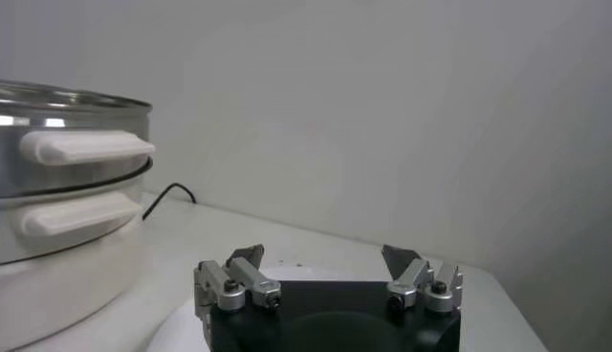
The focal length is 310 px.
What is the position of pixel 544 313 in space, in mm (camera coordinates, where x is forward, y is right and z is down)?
(579, 439, 253)

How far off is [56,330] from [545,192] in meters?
0.701

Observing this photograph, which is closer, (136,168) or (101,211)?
(101,211)

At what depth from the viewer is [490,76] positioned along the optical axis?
51.6 cm

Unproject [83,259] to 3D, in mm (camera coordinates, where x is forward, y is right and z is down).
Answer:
(300, -218, 79)

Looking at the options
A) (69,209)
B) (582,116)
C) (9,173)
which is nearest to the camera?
(9,173)

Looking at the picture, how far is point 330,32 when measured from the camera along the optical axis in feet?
1.849

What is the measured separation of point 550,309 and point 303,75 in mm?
633

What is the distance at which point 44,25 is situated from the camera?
28.15 inches

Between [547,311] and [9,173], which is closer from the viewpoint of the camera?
[9,173]

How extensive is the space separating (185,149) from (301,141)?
0.265 meters

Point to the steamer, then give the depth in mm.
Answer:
(67, 124), 255 mm

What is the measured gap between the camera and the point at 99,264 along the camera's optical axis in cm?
31.9

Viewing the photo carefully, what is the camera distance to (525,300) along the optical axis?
583 mm

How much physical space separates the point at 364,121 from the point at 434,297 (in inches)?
18.19

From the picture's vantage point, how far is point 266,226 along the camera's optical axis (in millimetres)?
638

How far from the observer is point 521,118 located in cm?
51.9

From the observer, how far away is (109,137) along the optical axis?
0.903 ft
